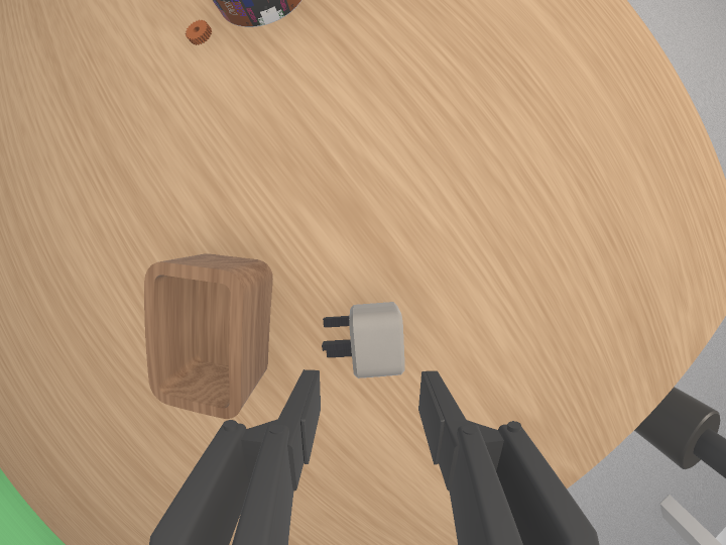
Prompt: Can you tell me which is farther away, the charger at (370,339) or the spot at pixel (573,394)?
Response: The spot at pixel (573,394).

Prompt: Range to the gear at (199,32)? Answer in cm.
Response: 20.3 centimetres.

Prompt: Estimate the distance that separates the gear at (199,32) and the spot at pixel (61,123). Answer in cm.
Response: 17.0 centimetres.

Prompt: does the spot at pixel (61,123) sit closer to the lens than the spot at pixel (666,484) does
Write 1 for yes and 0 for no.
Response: 1

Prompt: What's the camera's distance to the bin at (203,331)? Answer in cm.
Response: 23.9 centimetres.

